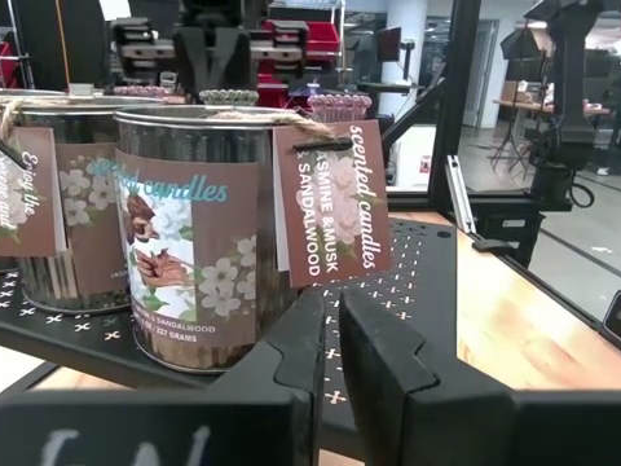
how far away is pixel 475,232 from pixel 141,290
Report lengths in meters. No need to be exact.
~0.72 m.

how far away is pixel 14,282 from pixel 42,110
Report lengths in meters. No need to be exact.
~0.10 m.

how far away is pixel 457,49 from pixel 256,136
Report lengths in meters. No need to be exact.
~0.74 m.

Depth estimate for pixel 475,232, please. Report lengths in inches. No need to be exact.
~30 in.

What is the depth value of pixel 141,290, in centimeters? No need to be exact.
~15 cm.

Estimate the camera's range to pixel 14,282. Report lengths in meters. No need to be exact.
~0.21 m.

